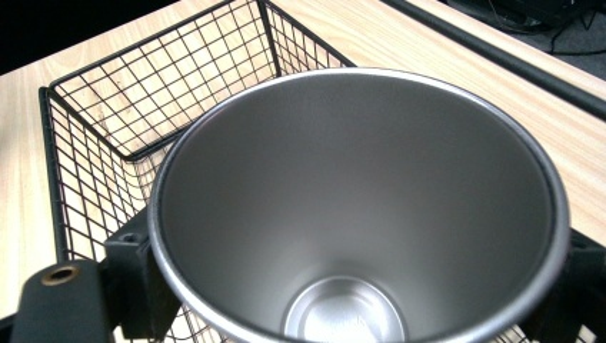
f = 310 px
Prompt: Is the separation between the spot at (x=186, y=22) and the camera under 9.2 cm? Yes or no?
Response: no

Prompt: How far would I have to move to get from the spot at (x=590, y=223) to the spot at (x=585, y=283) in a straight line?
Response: Just about 14.1 cm.

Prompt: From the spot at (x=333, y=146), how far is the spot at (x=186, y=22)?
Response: Straight line: 16.6 cm.

